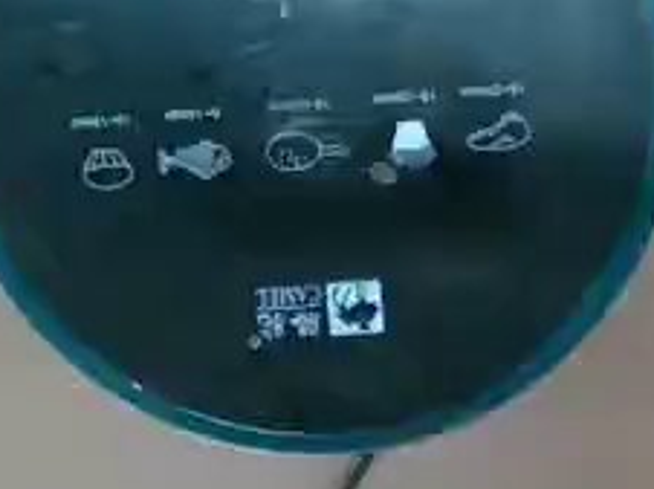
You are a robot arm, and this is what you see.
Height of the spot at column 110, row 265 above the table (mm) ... 261
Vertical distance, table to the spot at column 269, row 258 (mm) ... 262
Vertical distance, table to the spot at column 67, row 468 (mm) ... 0
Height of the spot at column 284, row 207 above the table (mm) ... 262
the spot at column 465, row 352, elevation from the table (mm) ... 262
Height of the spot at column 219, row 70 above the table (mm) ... 262
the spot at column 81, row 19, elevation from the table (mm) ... 261
